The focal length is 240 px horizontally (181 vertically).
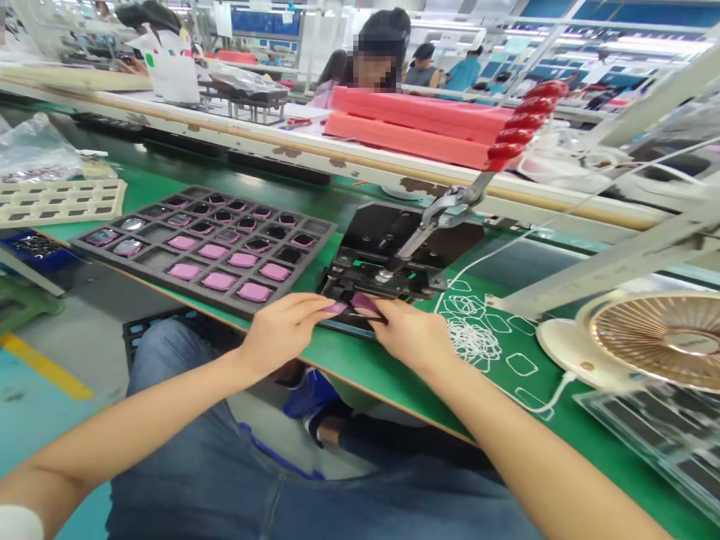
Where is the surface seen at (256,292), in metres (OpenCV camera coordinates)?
(-0.168, 0.050, 0.364)

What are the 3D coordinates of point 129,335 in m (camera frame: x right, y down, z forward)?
(-0.876, 0.344, 0.717)

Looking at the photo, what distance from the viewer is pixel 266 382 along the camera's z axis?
2.438 feet

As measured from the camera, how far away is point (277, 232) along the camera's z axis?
1.639 feet

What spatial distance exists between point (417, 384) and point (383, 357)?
0.061 m

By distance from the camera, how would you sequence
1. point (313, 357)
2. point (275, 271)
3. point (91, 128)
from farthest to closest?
point (91, 128) → point (275, 271) → point (313, 357)

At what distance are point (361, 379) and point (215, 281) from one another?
30.2 cm

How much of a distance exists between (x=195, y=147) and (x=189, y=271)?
872 mm

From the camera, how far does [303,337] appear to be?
0.967 ft

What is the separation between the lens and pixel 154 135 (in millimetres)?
796

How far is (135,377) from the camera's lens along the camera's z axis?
1.161 ft

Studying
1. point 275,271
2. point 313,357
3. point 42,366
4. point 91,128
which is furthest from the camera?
point 91,128

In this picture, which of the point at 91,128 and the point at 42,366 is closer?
the point at 42,366

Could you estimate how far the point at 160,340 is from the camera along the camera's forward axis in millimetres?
404

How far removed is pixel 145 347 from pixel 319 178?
845mm

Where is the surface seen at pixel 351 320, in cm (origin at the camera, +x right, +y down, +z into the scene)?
(-1.7, 11.1, 41.4)

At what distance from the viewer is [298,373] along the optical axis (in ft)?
2.523

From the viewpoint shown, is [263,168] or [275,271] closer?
[275,271]

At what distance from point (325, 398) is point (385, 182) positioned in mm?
684

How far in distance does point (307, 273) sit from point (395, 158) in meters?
0.291

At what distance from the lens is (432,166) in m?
0.404

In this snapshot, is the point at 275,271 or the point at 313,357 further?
the point at 275,271

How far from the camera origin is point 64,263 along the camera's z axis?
33.16 inches
